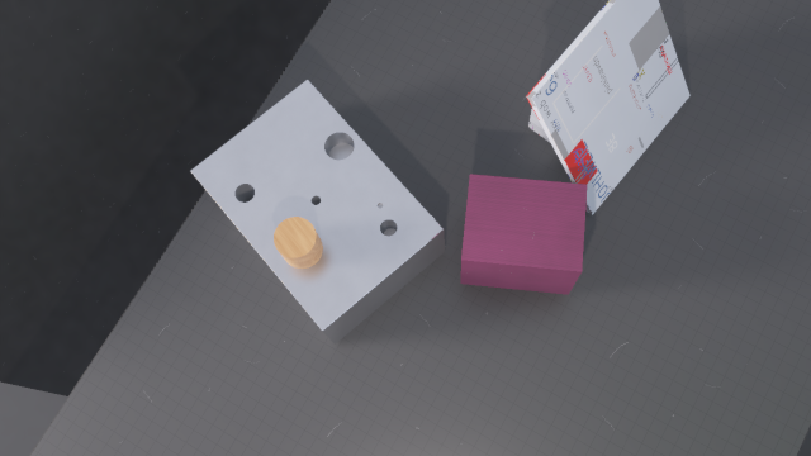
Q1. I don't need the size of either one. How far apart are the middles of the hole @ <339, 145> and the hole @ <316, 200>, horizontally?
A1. Around 2.1 inches

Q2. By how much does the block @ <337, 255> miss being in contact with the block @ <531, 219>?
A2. Around 0.7 inches

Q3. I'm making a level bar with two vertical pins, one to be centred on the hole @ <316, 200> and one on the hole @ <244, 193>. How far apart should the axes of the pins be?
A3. Around 2.5 inches

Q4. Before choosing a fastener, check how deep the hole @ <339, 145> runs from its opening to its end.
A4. Around 1.0 inches

